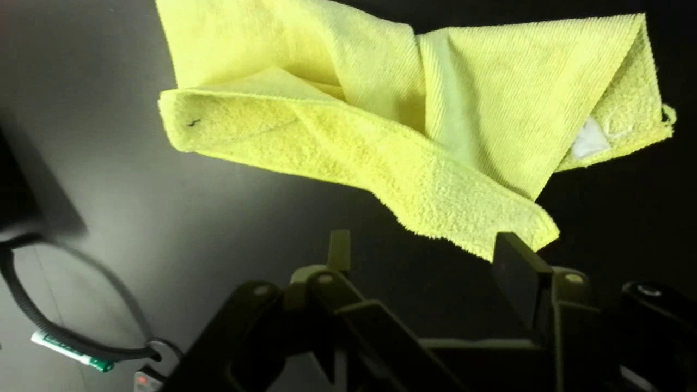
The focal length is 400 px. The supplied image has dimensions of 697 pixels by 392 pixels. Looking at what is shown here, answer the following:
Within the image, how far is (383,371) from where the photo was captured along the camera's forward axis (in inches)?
3.11

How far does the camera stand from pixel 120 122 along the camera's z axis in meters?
0.374

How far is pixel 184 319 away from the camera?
47.0 cm

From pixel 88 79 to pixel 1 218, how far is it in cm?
27.0

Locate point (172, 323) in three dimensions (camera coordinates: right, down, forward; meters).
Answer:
(-0.214, 0.151, 0.481)

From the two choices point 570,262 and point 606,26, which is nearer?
point 606,26

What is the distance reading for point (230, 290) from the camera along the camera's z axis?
16.69 inches

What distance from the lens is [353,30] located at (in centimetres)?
24.1

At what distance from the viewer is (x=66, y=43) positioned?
1.166ft

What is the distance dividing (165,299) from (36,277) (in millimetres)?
212

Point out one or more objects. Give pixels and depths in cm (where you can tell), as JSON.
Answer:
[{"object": "towel", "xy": [468, 81]}, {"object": "green marker", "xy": [71, 351], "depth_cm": 56.9}]

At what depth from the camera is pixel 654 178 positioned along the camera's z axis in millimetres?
249

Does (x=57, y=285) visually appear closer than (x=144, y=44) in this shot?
No

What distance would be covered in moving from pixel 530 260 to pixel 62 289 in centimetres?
59.4

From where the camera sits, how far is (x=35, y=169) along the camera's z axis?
0.439m

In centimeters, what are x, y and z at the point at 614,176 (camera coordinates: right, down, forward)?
(16.8, -1.4, 25.5)

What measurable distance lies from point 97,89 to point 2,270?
1.026 feet

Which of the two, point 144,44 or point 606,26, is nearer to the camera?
point 606,26
